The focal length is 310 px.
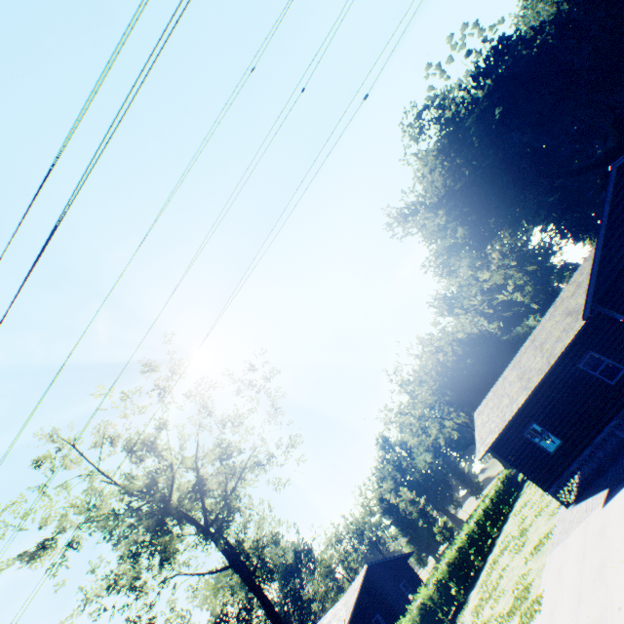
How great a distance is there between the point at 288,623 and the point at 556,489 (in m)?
91.1

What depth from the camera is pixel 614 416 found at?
15.9 m

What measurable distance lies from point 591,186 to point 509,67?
64.7 feet

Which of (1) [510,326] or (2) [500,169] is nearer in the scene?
(2) [500,169]

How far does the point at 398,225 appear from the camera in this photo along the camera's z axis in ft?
151

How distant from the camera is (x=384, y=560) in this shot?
32406 mm

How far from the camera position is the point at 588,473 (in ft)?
60.1

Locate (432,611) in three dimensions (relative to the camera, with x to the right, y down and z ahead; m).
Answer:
(8.82, 21.97, 22.86)

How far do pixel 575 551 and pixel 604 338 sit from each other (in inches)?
401

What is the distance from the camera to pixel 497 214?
132 ft

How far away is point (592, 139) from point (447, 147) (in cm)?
1598

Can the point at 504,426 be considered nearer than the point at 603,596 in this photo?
No

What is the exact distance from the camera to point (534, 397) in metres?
18.2

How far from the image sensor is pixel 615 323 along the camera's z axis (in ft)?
52.5

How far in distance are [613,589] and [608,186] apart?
44.4ft

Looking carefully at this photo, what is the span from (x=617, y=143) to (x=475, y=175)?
14.1 meters

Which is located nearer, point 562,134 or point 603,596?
point 603,596

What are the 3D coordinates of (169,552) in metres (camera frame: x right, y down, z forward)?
(-9.71, 16.33, 21.20)

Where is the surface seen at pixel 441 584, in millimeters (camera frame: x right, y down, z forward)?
(10293, 21713, 24859)

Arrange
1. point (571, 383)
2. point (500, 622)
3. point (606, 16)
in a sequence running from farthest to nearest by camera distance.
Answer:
point (606, 16)
point (571, 383)
point (500, 622)

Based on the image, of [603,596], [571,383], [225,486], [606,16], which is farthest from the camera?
[606,16]

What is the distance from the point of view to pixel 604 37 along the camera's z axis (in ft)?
96.9

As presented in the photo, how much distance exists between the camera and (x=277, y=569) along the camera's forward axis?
21.7 meters
